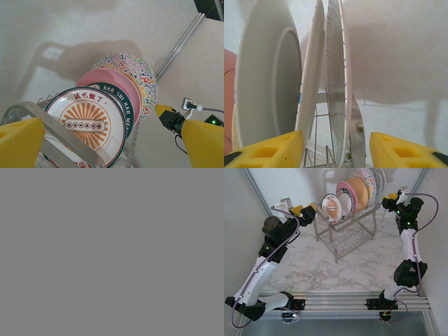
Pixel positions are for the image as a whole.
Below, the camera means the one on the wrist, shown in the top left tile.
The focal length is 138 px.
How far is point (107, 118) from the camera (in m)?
0.293
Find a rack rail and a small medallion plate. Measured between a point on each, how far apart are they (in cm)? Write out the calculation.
Rack rail: pixel (52, 122), depth ≈ 21.7 cm
Small medallion plate: pixel (87, 122), depth ≈ 29.2 cm
Offset in the image plane ≈ 4.8 cm
Depth offset = 29.2 − 21.7 = 7.5 cm
Total distance = √(offset in the image plane² + depth offset²) = √(4.8² + 7.5²) = 8.9 cm
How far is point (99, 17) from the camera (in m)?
0.484
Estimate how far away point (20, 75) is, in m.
0.467
